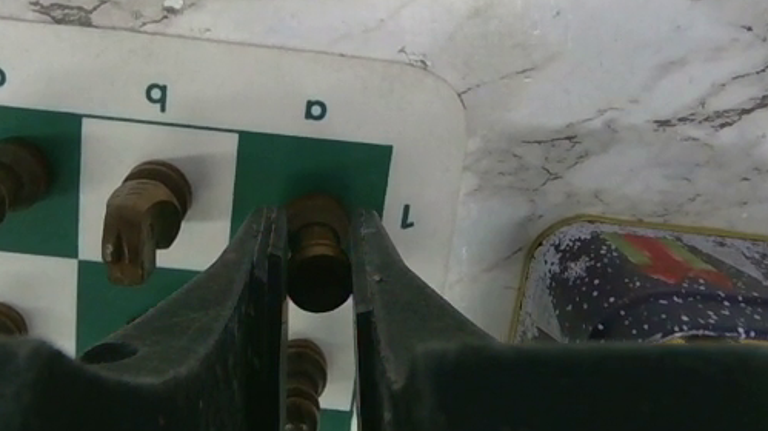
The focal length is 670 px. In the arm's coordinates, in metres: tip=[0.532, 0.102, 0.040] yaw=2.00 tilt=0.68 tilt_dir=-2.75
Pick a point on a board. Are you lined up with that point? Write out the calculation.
Board: pixel (280, 125)
Where the gripper would land if it went straight down: (322, 210)
Offset right in the image ≈ -0.010 m
Offset up in the image ≈ 0.020 m
Image right, in the arm's axes = (cos(yaw), sin(yaw)) = (cos(2.00), sin(2.00)) = (-0.416, 0.909)
Image up, in the arm's axes = (-sin(yaw), cos(yaw)) = (-0.909, -0.416)
Move = offset right * image right + offset up * image up = -0.010 * (-0.416, 0.909) + 0.020 * (-0.909, -0.416) = (-0.014, -0.017) m
Target = tip + move = (0.532, 0.102) + (-0.014, -0.017) = (0.518, 0.085) m
Length of the move = sqrt((-0.014)^2 + (-0.017)^2) = 0.022 m
Lined up (within 0.02 m)? 0.022 >= 0.02, so no
